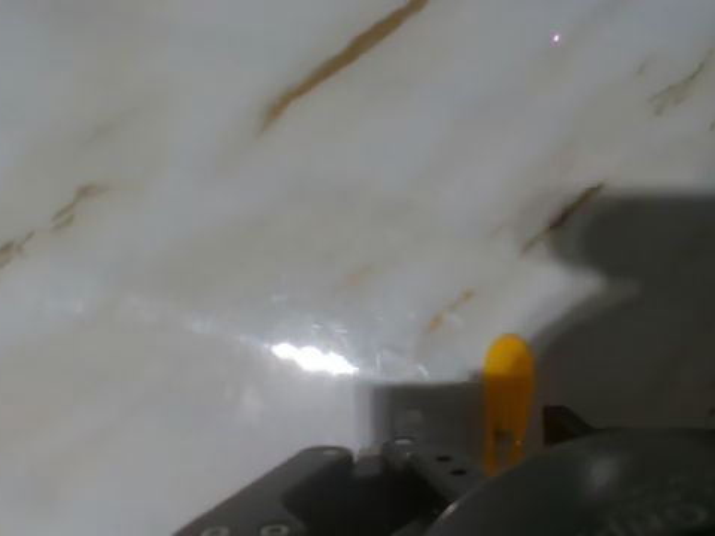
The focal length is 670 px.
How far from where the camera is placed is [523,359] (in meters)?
0.24

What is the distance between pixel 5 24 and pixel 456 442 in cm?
23.6

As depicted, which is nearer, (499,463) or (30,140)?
(499,463)

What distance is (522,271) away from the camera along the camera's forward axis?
0.24 meters

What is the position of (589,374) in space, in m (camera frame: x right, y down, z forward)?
(0.082, 0.038, 0.237)

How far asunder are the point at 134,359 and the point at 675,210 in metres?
0.20

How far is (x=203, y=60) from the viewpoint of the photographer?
0.26 meters

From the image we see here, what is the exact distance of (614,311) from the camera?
23.7 cm

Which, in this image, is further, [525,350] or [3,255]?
[3,255]

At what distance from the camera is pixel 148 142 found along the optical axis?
25.8 centimetres

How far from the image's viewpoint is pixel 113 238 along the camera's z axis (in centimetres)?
25.8

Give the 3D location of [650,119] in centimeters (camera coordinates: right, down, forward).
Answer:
(10.4, -5.3, 23.9)

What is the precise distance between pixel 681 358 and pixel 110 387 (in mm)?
207

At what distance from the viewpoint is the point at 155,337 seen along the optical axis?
0.25 meters

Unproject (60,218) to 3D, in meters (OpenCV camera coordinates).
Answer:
(-0.113, -0.019, 0.260)

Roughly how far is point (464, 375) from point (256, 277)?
84 mm

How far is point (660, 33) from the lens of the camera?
0.24 m

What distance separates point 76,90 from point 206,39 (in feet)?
0.18

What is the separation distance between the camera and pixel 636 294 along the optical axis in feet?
0.78

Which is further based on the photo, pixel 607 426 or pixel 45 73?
pixel 45 73

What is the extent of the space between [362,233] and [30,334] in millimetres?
132
